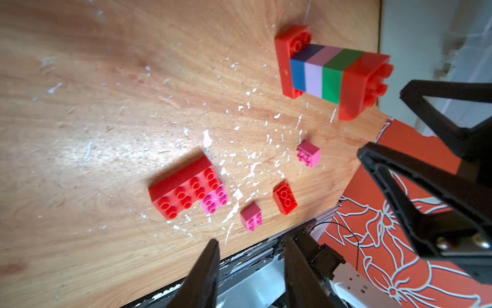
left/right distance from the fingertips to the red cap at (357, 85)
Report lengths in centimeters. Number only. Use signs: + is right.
+8.3
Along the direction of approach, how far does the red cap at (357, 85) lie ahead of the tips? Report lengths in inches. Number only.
3.0
